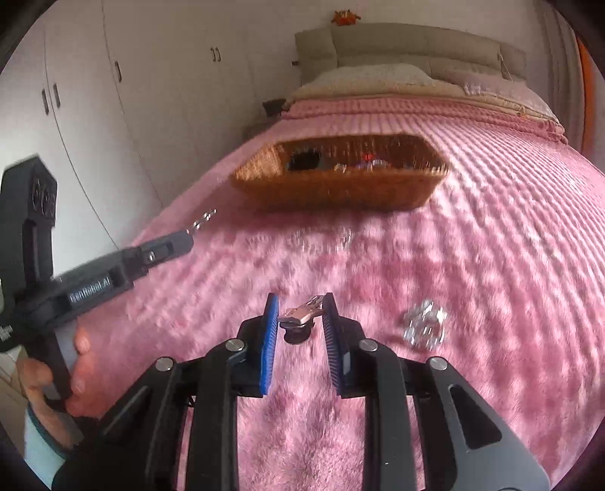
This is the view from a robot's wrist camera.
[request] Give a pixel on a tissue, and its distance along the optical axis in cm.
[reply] No tissue in view.
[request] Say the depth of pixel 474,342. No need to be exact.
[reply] 13cm.
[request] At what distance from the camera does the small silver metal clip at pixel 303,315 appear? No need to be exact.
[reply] 11cm.
